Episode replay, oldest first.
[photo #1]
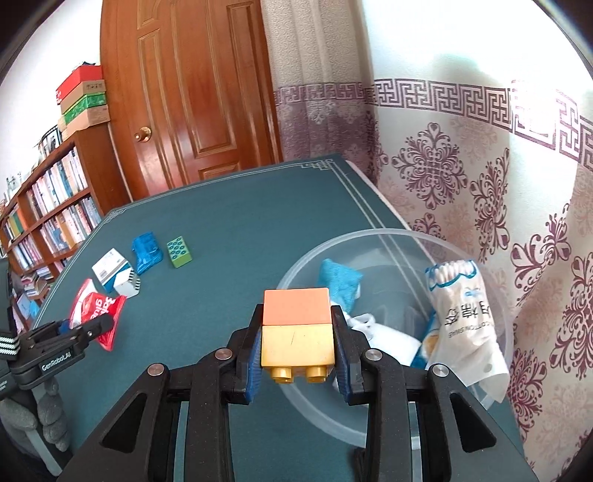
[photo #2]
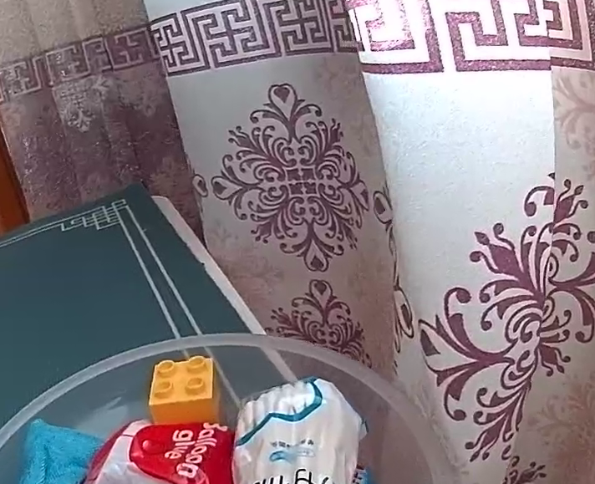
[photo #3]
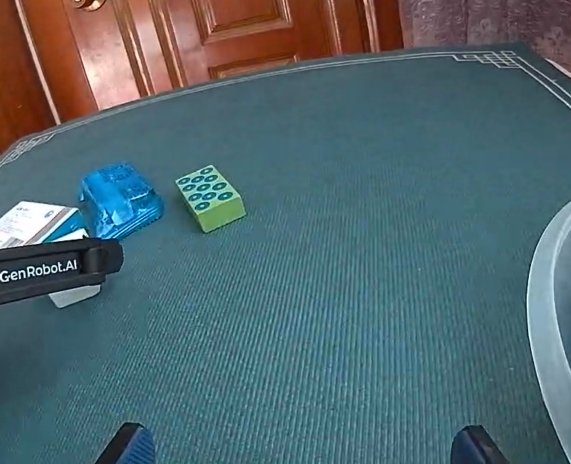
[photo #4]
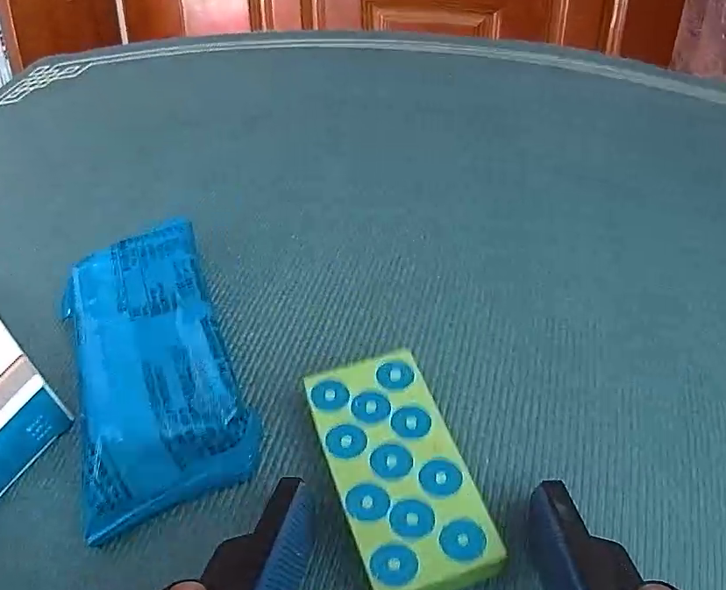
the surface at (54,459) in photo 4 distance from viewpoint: 13.7 cm.
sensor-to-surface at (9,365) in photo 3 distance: 21.3 cm.
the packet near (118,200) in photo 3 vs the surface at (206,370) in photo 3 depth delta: 10.7 cm.
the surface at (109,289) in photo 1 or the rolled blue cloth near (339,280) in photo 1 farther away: The surface at (109,289) in photo 1.
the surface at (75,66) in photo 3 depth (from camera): 92.6 cm.
